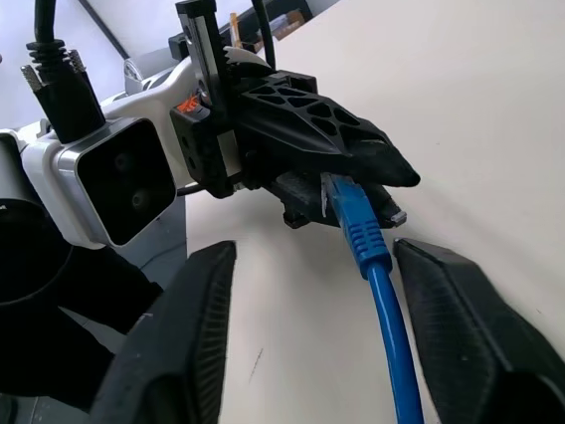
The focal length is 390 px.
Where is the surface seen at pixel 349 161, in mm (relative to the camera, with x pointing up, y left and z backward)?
(16, -21, -124)

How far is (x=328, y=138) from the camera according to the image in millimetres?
128

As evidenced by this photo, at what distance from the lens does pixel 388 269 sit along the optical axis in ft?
0.34

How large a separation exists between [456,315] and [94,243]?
0.483 feet

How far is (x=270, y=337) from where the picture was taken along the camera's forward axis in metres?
0.21

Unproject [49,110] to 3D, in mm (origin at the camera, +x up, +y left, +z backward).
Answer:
(39, 90, -148)

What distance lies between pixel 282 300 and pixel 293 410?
0.07m

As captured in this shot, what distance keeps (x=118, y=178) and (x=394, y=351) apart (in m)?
0.12

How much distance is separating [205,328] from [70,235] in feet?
0.42

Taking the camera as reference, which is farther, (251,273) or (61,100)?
(251,273)

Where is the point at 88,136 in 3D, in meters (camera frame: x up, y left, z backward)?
(0.030, 0.079, -0.156)

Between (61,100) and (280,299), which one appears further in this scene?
(280,299)

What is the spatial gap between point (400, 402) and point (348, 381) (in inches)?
3.90

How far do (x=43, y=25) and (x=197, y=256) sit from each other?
114 mm

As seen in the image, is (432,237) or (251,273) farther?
(251,273)

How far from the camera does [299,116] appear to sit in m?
0.14

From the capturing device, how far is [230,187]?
0.617ft

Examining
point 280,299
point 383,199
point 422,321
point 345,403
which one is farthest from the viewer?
point 280,299

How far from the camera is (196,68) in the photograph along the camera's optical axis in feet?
0.52

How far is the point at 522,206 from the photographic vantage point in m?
0.19

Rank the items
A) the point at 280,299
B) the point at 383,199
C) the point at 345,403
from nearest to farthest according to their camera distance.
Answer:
the point at 383,199 < the point at 345,403 < the point at 280,299

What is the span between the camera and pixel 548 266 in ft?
0.54

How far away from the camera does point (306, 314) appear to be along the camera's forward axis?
21.2cm
